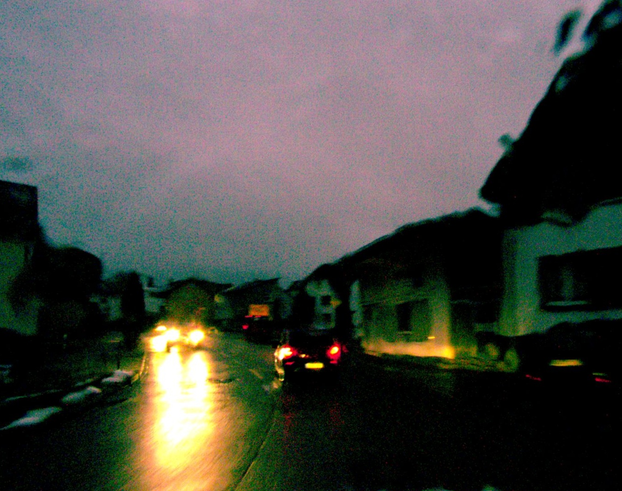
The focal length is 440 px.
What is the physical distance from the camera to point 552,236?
11.5m

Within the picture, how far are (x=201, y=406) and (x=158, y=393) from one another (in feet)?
8.69

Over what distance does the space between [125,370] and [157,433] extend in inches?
324

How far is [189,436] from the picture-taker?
6810 millimetres

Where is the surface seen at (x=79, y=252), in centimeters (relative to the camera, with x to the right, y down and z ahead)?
(-1745, 96, 4031)

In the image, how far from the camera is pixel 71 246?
40205 mm

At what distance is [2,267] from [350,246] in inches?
646

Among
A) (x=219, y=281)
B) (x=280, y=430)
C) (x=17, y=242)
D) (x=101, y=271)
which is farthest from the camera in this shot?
(x=219, y=281)

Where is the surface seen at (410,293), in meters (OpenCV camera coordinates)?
(4.20, 1.94, 18.26)

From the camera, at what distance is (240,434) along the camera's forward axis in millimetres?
6591

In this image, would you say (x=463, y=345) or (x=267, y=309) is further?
(x=267, y=309)

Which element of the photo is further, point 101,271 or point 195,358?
point 101,271

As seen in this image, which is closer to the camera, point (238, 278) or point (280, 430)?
point (280, 430)

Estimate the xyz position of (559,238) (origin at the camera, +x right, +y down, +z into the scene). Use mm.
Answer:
(6864, -287, 11345)

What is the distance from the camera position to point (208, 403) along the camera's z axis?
9156mm

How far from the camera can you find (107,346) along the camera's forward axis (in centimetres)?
1373

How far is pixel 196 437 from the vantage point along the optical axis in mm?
6674

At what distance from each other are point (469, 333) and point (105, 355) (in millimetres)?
11064

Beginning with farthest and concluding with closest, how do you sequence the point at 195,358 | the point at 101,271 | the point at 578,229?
the point at 101,271
the point at 195,358
the point at 578,229

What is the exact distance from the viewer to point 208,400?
9741 millimetres

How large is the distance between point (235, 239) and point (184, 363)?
2221cm

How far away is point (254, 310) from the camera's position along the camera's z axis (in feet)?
157

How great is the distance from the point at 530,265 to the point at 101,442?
10851 mm
